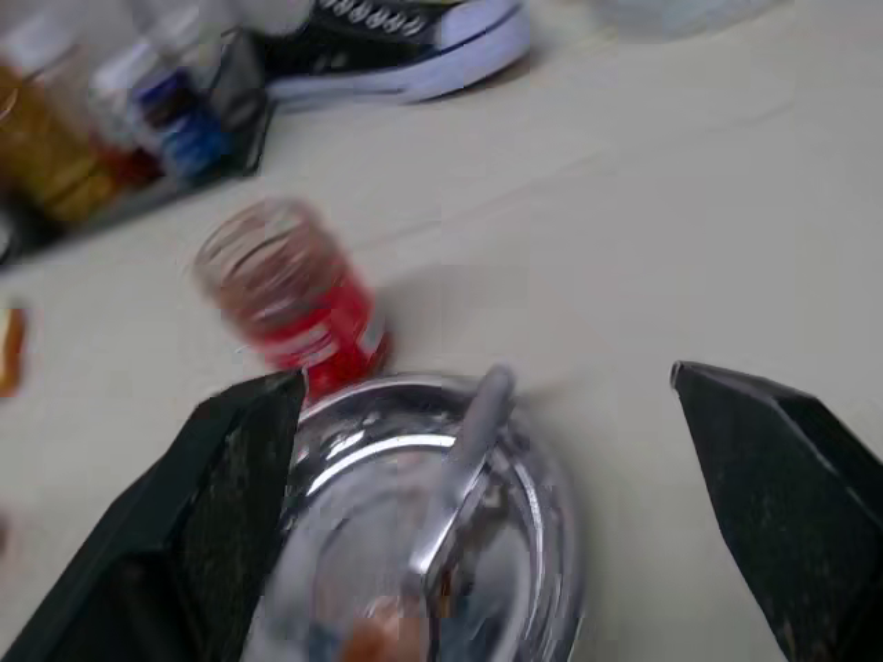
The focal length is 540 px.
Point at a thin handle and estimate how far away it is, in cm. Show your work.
Location: (489, 410)
Edges: (408, 592), (506, 368)
Apparent size = √((506 - 408)² + (592 - 368)²) = 244 px
Real size ≈ 8.4 cm
Depth = focal length × real size / apparent size = 540 × 8.4 / 244 = 18.6 cm
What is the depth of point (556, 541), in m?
0.161
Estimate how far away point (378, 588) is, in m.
0.190
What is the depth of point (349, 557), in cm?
20.2
